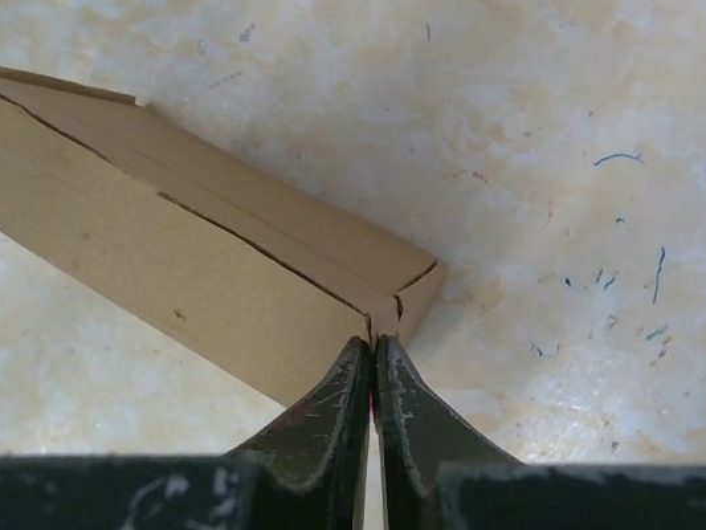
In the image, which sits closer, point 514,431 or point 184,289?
point 184,289

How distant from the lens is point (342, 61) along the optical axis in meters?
0.28

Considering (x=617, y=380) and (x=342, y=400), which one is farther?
(x=617, y=380)

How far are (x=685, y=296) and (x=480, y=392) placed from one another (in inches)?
3.96

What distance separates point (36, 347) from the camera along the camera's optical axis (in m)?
0.32

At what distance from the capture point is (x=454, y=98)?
265mm

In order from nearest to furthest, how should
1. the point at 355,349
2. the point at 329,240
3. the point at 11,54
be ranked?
the point at 355,349, the point at 329,240, the point at 11,54

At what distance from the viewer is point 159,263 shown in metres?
0.20

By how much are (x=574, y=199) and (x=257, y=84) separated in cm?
16.3

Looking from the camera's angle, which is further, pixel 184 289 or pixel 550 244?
pixel 550 244

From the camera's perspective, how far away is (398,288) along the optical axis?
206mm

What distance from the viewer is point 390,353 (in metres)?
0.13

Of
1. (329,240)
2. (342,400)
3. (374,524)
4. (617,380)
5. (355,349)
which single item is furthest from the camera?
(374,524)

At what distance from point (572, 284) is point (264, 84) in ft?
0.58

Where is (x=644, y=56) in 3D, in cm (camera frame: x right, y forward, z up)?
(12.9, 24.4, 9.2)

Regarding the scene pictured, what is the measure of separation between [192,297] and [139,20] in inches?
7.28

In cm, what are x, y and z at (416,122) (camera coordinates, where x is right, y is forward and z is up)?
(3.0, 26.9, 6.7)

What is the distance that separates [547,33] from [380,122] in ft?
0.28

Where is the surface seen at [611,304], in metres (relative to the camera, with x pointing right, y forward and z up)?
(0.116, 0.249, -0.017)

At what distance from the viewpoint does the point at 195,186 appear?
21.7 centimetres

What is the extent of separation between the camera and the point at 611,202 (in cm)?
24.8

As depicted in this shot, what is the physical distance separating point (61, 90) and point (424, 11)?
0.536 ft

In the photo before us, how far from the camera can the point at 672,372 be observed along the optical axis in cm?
24.3
